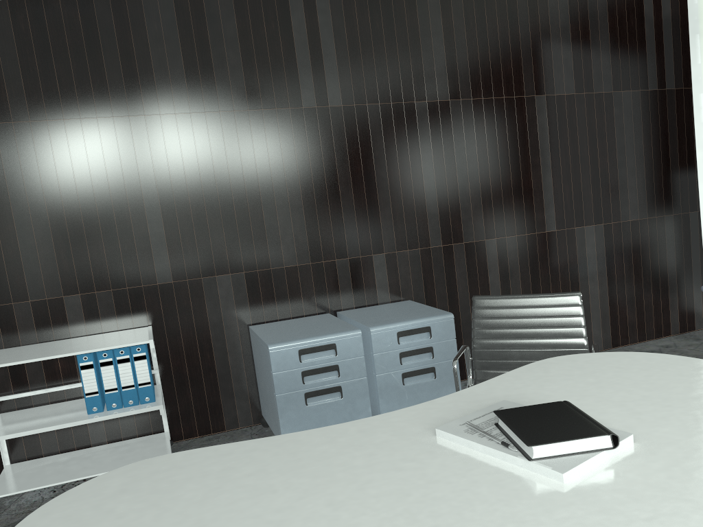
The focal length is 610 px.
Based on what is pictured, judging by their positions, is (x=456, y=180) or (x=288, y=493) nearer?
(x=288, y=493)

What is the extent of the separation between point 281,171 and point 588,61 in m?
2.22

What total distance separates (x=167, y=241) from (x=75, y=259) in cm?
46

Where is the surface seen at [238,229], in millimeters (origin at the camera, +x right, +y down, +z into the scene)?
(-620, -187, 3344)

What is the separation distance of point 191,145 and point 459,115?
1.62 meters

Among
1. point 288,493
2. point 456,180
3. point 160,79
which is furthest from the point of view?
point 456,180

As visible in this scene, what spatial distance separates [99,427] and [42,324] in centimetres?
62

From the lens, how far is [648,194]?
4251 millimetres

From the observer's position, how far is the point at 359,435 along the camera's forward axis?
1.28 m

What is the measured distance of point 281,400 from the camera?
9.57ft

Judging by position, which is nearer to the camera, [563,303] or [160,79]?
[563,303]

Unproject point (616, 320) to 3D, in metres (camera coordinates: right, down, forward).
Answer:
(1.85, 0.40, 4.25)

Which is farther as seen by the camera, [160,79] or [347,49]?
[347,49]

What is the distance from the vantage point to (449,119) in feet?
12.2

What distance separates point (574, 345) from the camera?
2530mm

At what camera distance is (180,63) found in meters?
3.21

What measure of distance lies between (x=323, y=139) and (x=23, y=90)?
5.01ft

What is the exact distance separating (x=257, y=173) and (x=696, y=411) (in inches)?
102

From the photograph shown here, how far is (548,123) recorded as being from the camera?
13.0ft

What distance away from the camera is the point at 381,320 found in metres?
3.19

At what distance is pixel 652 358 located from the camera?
1589 mm

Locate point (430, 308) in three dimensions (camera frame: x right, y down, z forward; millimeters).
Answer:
(434, 248, 3363)

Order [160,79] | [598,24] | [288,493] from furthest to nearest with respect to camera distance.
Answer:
[598,24] → [160,79] → [288,493]
